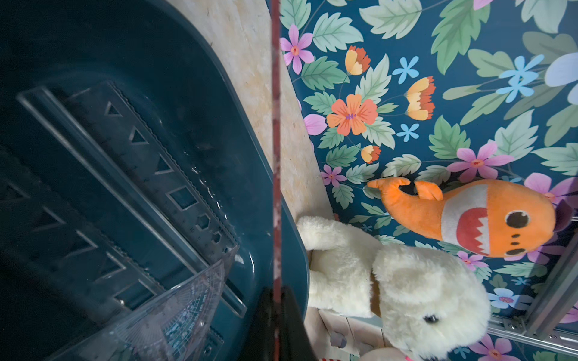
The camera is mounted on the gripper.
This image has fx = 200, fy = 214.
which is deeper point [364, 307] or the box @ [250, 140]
point [364, 307]
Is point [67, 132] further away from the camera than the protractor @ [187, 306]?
no
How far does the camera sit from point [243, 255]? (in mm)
205 mm
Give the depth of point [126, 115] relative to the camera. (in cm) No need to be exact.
13 cm
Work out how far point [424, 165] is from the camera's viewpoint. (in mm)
342 mm
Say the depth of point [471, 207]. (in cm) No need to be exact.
29 cm
